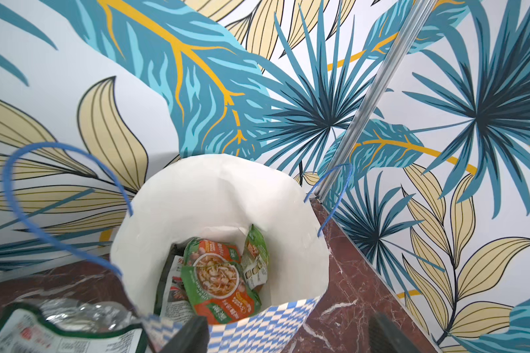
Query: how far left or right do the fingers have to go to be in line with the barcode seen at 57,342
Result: It's 259mm to the left.
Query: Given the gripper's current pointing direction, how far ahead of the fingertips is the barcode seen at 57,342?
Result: 91mm along the approach axis.
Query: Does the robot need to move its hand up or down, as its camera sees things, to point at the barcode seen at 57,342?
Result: It has to go down to point at the barcode seen at 57,342.
